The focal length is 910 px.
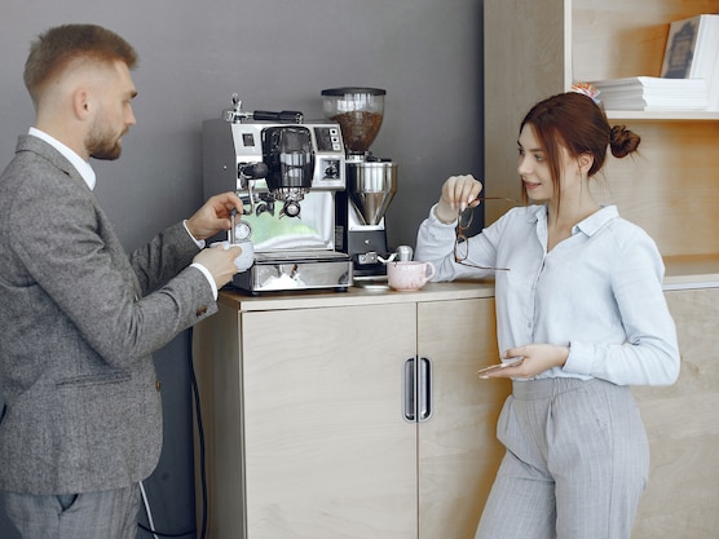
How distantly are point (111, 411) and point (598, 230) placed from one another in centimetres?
109

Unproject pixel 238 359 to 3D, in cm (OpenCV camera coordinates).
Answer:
(-27, 20, 206)

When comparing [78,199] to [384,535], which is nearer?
[78,199]

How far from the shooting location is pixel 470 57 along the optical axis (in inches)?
113

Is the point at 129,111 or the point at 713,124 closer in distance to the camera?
the point at 129,111

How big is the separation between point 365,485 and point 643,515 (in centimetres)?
81

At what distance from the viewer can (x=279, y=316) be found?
6.76ft

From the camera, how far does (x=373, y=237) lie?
2.46 m

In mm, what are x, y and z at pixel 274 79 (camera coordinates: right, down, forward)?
(-243, -545, 2615)

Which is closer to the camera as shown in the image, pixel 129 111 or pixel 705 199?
pixel 129 111

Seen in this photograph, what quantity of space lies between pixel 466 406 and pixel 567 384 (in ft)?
1.17

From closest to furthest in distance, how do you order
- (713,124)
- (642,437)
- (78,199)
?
(78,199) → (642,437) → (713,124)

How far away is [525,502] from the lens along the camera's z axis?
204cm

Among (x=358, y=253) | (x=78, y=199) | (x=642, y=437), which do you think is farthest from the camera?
(x=358, y=253)

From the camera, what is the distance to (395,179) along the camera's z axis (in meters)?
2.38

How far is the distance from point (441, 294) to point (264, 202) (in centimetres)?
48

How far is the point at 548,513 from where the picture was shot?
2.05m

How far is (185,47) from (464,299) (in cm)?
104

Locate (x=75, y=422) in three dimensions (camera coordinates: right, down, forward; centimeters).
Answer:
(-52, 28, 166)

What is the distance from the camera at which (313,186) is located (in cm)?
219

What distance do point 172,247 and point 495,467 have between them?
0.98 meters

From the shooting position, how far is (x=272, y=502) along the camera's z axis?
2.08m

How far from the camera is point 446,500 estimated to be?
2270 millimetres
